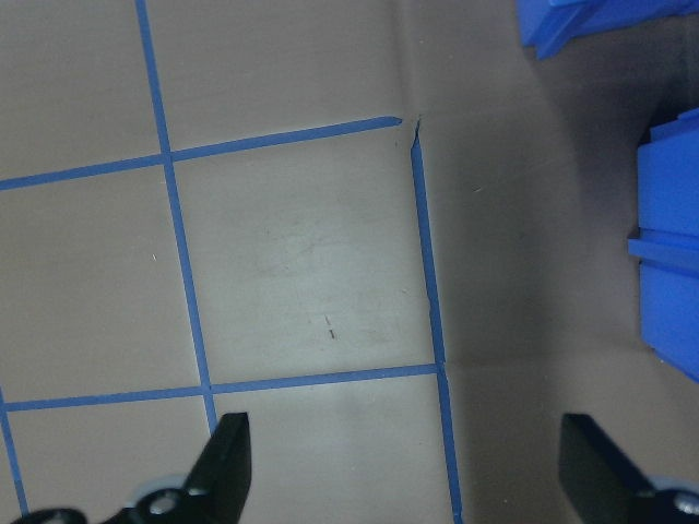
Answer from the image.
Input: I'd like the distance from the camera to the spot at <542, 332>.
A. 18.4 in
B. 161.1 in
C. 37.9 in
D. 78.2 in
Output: A
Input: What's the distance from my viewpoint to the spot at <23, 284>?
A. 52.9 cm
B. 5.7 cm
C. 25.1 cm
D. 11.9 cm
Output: A
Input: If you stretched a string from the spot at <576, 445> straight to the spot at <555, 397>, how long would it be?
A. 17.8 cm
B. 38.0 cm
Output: B
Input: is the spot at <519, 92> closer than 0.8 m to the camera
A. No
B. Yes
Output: B
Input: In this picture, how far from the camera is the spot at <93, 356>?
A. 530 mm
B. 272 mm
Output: A
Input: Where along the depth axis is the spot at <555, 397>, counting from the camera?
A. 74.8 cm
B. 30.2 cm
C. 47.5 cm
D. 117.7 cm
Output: C
